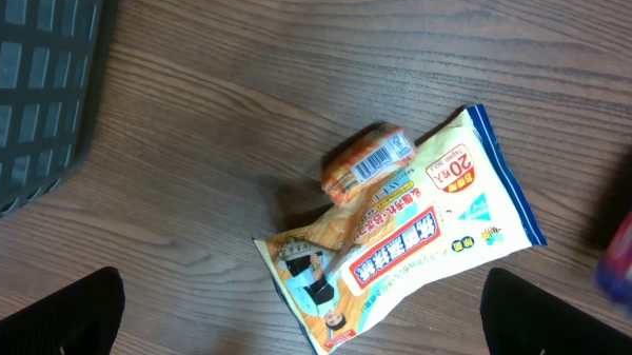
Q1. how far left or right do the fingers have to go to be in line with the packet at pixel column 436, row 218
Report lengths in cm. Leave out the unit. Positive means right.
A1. +11.6

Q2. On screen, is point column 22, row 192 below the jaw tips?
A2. no

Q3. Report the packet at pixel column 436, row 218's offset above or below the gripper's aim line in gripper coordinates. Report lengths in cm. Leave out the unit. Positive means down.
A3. +9.1

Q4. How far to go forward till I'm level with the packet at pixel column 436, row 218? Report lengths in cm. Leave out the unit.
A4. 16.4

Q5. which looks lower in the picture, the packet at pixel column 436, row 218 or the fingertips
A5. the fingertips

